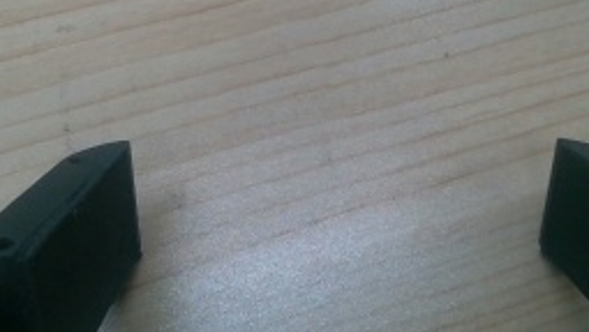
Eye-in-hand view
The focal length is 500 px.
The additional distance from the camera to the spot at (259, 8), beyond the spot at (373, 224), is 0.9 inches.
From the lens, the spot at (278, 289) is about 4.0 inches away.
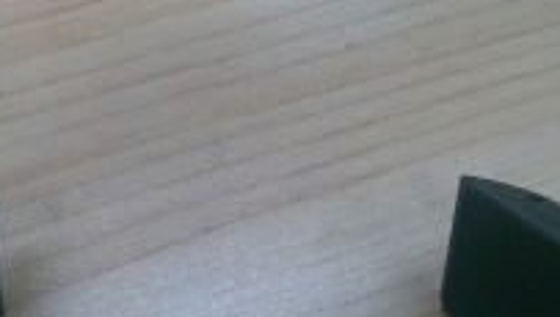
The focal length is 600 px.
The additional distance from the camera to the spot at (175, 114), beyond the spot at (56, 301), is 0.9 inches.
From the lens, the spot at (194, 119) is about 4.9 inches away.
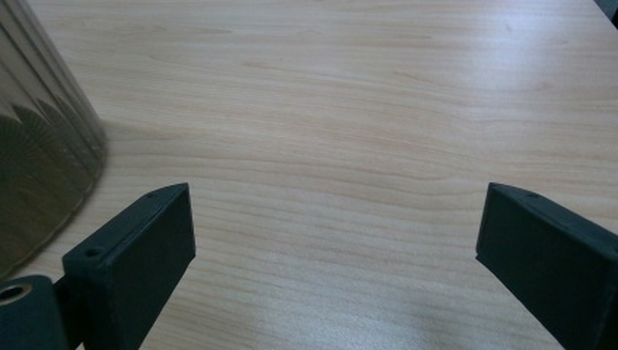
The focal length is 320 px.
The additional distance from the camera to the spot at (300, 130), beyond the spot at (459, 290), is 2.7 inches.
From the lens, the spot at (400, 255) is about 5.5 inches away.
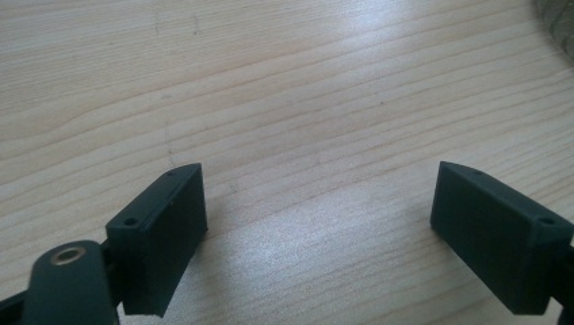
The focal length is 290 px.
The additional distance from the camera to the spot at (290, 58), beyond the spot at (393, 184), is 1.3 inches.
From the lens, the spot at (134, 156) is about 4.8 inches away.
